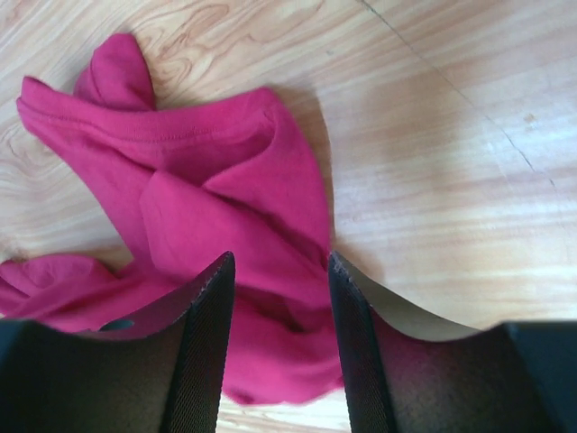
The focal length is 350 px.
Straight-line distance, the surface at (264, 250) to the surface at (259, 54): 10.2 centimeters.
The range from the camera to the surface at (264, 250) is 19.0 centimeters.
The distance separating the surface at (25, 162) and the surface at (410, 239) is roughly 31.7 centimeters.
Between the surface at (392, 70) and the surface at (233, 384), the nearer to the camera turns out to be the surface at (392, 70).
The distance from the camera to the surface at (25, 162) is 29.8 centimeters.
